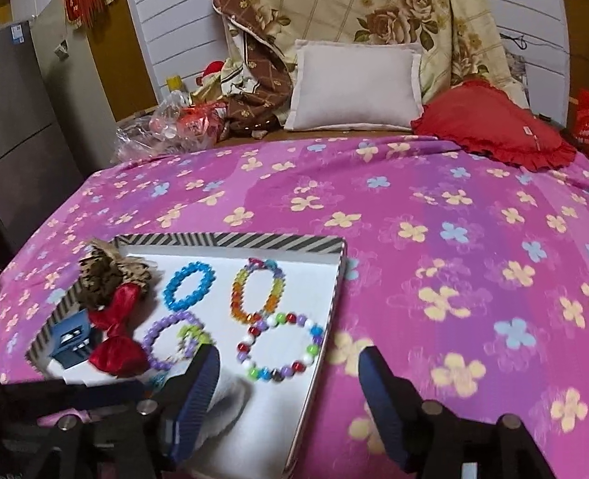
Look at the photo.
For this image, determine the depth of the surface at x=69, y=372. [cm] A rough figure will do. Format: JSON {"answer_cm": 23}
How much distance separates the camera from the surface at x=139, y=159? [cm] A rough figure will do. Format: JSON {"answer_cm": 82}
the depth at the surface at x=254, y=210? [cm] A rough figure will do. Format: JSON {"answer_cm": 42}
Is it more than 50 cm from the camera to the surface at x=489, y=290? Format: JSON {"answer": false}
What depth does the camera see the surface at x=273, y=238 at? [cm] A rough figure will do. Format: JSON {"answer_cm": 30}
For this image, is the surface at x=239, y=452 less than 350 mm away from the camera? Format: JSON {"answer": true}
